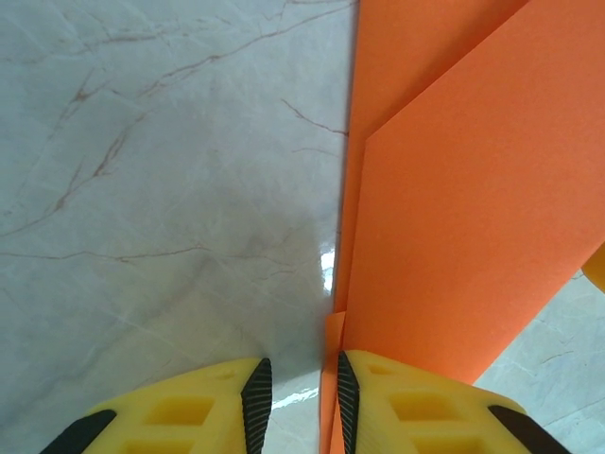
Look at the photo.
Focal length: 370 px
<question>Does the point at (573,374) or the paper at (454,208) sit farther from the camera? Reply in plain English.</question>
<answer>Seen from the camera, of the point at (573,374) and the paper at (454,208) the further one is the point at (573,374).</answer>
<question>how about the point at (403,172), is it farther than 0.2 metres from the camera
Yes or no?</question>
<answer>no</answer>
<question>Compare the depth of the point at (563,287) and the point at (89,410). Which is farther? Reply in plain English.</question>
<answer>Of the point at (563,287) and the point at (89,410), the more remote from the camera is the point at (563,287).</answer>
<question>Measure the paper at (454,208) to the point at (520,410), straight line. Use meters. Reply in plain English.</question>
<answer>The 3D distance between the paper at (454,208) and the point at (520,410) comes to 0.050 metres.</answer>
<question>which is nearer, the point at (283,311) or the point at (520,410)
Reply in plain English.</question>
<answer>Of the point at (283,311) and the point at (520,410), the camera is closer to the point at (520,410).</answer>
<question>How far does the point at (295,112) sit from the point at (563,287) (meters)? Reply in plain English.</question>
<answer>A string stretched from the point at (563,287) to the point at (295,112) would measure 0.118 metres.</answer>
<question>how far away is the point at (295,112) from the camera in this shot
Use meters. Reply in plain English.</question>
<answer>In this image, the depth of the point at (295,112) is roughly 0.073 metres.</answer>
